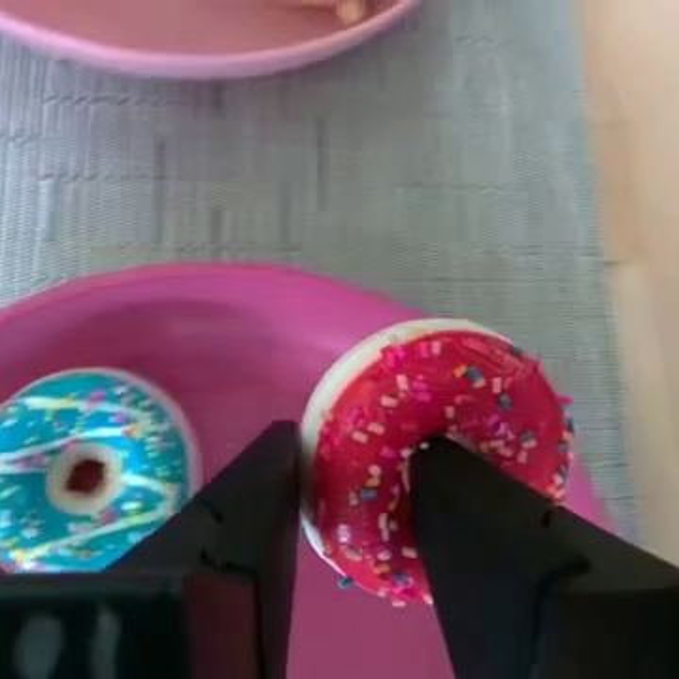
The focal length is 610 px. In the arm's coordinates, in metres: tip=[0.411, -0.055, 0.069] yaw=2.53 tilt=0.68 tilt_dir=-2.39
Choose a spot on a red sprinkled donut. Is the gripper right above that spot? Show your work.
Red sprinkled donut: at (376, 440)
Spot straight below the gripper: (363, 451)
Offset right in the picture ≈ -0.002 m
Offset up in the picture ≈ -0.002 m
Picture right, in the arm's axes = (cos(yaw), sin(yaw)) = (cos(2.53), sin(2.53)) = (-0.819, 0.574)
Picture up, in the arm's axes = (-sin(yaw), cos(yaw)) = (-0.574, -0.819)
Move = offset right × picture right + offset up × picture up = -0.002 × (-0.819, 0.574) + (-0.002) × (-0.574, -0.819) = (0.003, 0.000) m
Goal = tip + move = (0.411, -0.055) + (0.003, 0.000) = (0.414, -0.055) m
Length of the move = √(0.003² + 0.000²) = 0.003 m
Lined up (within 0.02 m)? 0.003 < 0.02, so yes
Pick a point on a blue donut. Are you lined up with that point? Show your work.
Blue donut: at (82, 468)
Spot straight below the gripper: (363, 451)
Offset right in the picture ≈ -0.055 m
Offset up in the picture ≈ 0.000 m
Picture right, in the arm's axes = (cos(yaw), sin(yaw)) = (cos(2.53), sin(2.53)) = (-0.819, 0.574)
Picture up, in the arm's axes = (-sin(yaw), cos(yaw)) = (-0.574, -0.819)
Move = offset right × picture right + offset up × picture up = -0.055 × (-0.819, 0.574) + 0.000 × (-0.574, -0.819) = (0.045, -0.032) m
Goal = tip + move = (0.411, -0.055) + (0.045, -0.032) = (0.456, -0.087) m
Length of the move = √(0.045² + (-0.032)²) = 0.055 m
Lined up (within 0.02 m)? 0.055 ≥ 0.02, so no
